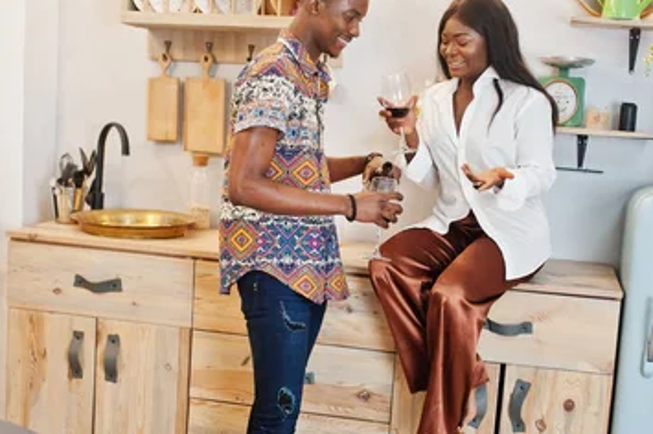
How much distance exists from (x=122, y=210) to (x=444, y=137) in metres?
1.18

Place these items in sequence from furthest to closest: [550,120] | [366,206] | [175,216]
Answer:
[175,216] > [550,120] > [366,206]

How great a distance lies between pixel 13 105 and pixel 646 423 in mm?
2233

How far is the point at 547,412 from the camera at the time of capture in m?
2.82

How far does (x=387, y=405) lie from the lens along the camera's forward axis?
2909 mm

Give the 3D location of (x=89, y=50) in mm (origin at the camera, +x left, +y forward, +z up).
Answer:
(838, 3583, 587)

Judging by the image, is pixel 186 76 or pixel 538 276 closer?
pixel 538 276

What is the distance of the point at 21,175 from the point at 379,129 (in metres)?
1.21

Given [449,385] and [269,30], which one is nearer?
[449,385]

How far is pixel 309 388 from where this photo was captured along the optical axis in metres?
2.94

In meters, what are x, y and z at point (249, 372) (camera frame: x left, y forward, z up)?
(0.23, 2.99, -0.46)

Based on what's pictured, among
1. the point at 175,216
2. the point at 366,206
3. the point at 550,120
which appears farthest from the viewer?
the point at 175,216

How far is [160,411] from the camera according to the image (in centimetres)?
307

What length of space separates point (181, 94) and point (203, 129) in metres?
0.16

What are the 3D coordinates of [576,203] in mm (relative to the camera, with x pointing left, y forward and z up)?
(-811, 3266, 44)

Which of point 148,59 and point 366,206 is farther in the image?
point 148,59

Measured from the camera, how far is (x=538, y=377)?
2.82 meters

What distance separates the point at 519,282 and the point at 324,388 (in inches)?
25.4

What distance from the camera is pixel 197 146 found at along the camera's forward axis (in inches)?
136

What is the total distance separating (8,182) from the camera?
11.1ft

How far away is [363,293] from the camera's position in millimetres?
2898

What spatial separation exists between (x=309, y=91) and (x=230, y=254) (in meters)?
0.45

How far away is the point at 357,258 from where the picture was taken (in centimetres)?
302
